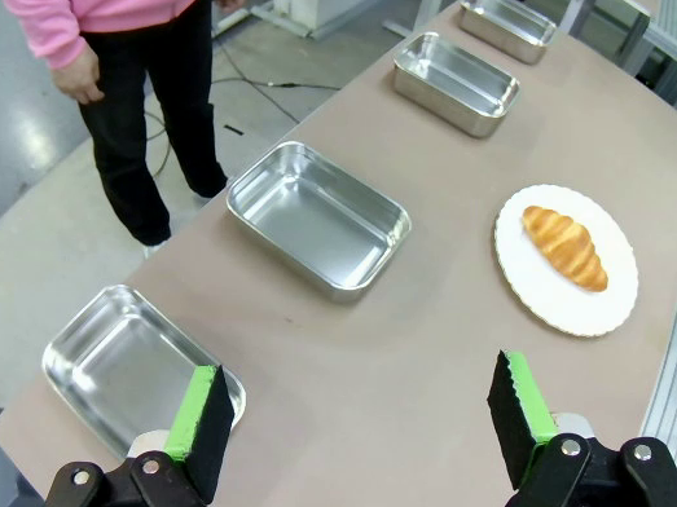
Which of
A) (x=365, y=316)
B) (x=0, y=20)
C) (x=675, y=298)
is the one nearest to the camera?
(x=365, y=316)

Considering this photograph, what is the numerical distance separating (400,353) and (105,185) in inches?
41.37

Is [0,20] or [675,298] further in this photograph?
[0,20]

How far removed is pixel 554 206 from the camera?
60.2 cm

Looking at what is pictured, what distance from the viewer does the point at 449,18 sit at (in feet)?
2.670

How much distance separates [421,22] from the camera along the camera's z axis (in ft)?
4.563

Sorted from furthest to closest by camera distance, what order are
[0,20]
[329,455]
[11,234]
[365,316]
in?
[0,20], [11,234], [365,316], [329,455]

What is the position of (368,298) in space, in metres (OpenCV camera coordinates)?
(0.033, 0.049, 0.518)

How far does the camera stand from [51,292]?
1397 mm

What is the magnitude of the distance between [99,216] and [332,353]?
1.397m

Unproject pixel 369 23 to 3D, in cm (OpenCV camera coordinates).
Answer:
(17.1, -121.5, 228.7)

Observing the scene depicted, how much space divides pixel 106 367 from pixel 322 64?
191.7 cm

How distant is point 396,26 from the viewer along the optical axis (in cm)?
221.2

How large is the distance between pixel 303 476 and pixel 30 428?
287 millimetres

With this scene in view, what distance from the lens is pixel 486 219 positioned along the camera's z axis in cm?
59.2

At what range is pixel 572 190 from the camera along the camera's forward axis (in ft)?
2.026

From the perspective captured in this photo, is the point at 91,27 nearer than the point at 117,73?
Yes

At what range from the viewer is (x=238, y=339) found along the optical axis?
0.475 meters

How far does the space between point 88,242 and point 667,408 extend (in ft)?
5.611

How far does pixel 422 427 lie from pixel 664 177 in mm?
633

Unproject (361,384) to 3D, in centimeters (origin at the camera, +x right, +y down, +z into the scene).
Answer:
(2.4, 13.4, 46.9)

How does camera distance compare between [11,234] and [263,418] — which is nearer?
[263,418]

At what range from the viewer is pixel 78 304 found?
1396mm
